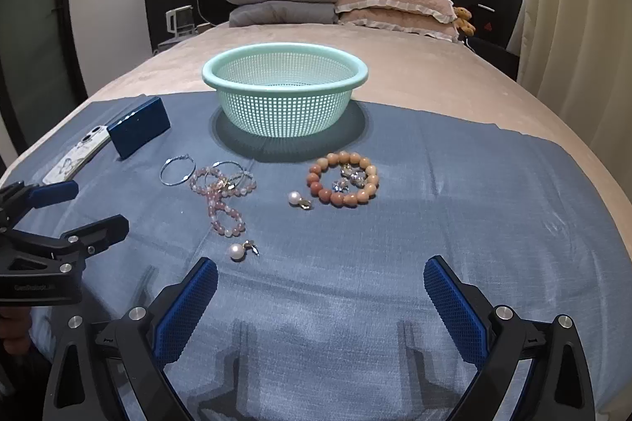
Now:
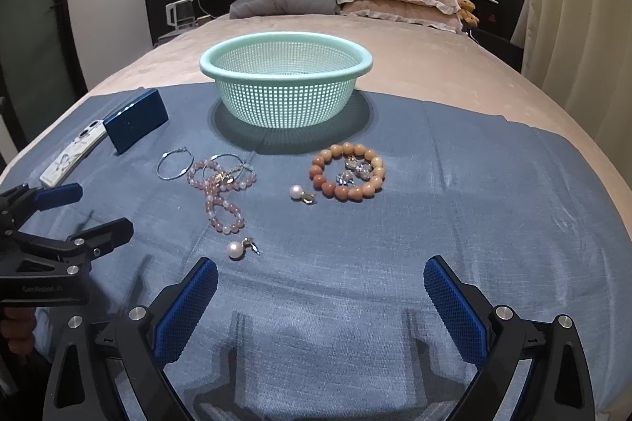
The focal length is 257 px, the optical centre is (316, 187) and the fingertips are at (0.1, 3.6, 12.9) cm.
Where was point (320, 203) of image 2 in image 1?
[317, 208]
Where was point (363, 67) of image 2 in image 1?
[358, 78]
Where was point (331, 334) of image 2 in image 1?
[327, 331]
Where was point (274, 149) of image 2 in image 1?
[273, 157]
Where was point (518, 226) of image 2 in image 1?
[508, 230]
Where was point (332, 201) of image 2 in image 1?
[328, 207]
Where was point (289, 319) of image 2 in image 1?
[287, 317]
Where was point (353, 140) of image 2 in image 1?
[349, 149]
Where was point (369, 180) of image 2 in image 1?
[364, 187]
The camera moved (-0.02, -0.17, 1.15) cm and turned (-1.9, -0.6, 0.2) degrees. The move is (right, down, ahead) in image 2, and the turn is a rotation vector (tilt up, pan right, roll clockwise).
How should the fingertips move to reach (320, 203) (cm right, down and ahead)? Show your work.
Match in image 1: (317, 208)
Lens distortion: small
Without the rotation = (317, 208) rotated by (1.9, 0.6, -0.2) degrees = (320, 199)
Parallax in y = 199 - 203 = -4 px, too small to triangulate
Depth ≈ 21.1 cm
Right of the camera = (x - centre x) × depth / focal length = (320 - 316) × 21.1 / 257 = 0.3 cm
Down from the camera = (y - centre y) × depth / focal length = (203 - 187) × 21.1 / 257 = 1.3 cm
Offset = (right, down, depth) - fingertips = (0.3, 1.3, 21.1) - (0.1, 3.6, 12.9) = (0.2, -2.3, 8.2) cm
Between the fingers? no
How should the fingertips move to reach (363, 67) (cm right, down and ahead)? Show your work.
Match in image 1: (358, 78)
Lens distortion: small
Without the rotation = (358, 78) rotated by (1.9, 0.6, -0.2) degrees = (361, 67)
Parallax in x = 361 - 363 = -2 px, too small to triangulate
Depth ≈ 23.9 cm
Right of the camera ≈ 4.8 cm
Down from the camera ≈ -12.3 cm
Offset = (right, down, depth) - fingertips = (4.8, -12.3, 23.9) - (0.1, 3.6, 12.9) = (4.7, -15.9, 11.0) cm
Between the fingers? no
